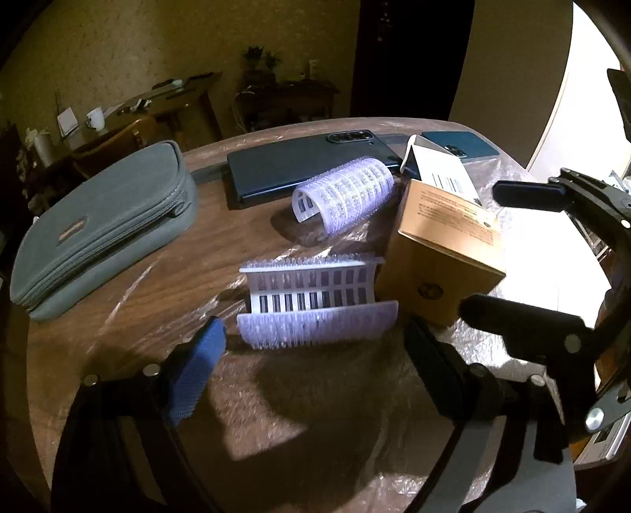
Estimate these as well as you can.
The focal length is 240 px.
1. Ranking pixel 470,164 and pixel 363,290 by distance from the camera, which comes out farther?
As for pixel 470,164 and pixel 363,290, the farther away is pixel 470,164.
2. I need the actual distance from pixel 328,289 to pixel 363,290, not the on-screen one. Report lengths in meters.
The 3D distance between pixel 328,289 and pixel 363,290 comes to 0.019 m.
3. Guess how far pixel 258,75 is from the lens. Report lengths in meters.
In camera coordinates, pixel 258,75 has a depth of 1.124 m.
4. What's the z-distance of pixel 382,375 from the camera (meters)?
The camera is separated from pixel 382,375 by 0.113 m.
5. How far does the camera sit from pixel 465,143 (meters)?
From the lens, pixel 465,143 is about 0.271 m away.
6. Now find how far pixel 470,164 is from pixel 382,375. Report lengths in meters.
The real-world distance between pixel 382,375 and pixel 470,164 is approximately 0.277 m.
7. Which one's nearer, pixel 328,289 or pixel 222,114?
Of pixel 222,114 and pixel 328,289, the one nearer the lens is pixel 328,289.
